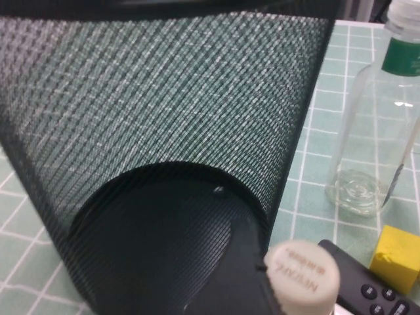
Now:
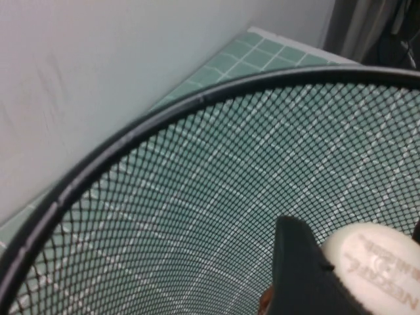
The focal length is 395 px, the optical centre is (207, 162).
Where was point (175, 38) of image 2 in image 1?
out of view
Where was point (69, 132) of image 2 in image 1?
out of view
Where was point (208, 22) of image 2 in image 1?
out of view
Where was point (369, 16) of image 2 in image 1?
out of view
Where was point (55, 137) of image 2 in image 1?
out of view
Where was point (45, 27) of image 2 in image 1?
out of view
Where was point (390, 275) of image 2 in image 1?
moved
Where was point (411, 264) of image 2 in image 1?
on the gripper
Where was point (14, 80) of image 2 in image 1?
out of view
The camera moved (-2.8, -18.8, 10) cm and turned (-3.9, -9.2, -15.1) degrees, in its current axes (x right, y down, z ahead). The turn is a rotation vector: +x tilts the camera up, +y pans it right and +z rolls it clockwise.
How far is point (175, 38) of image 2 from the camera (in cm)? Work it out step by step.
Same point in image 1: out of view, so can't triangulate
Depth by eye: about 49.7 cm
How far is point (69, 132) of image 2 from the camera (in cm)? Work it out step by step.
Same point in image 1: out of view, so can't triangulate
Depth by eye: about 41.1 cm
